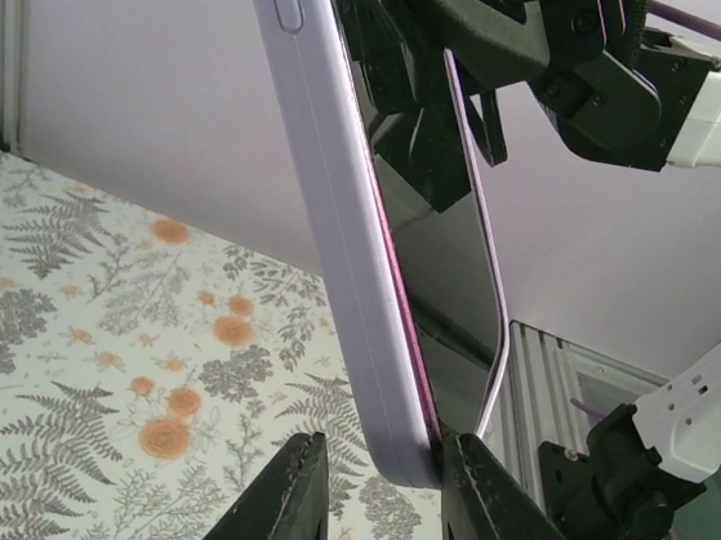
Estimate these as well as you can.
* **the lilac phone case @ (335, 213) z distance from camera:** 8.6cm
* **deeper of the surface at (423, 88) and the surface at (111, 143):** the surface at (111, 143)
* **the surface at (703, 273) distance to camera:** 72.6cm
